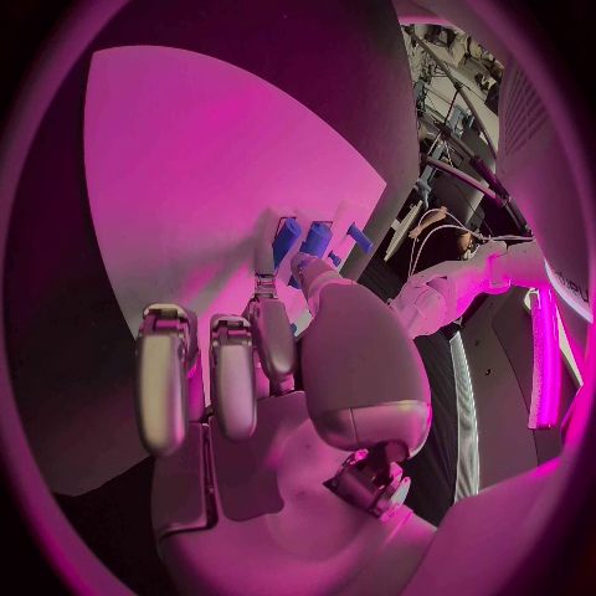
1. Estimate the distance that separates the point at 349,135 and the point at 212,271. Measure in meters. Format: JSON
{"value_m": 0.158}
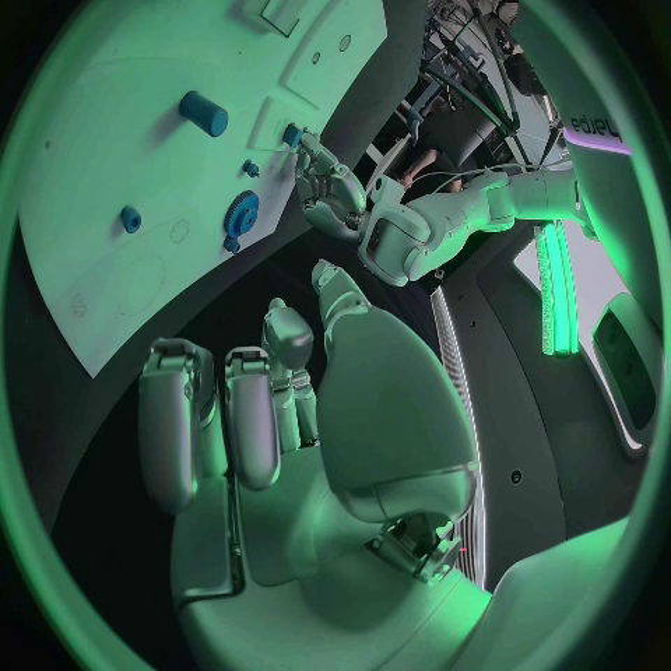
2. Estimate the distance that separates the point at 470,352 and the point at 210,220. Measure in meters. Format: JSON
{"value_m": 2.369}
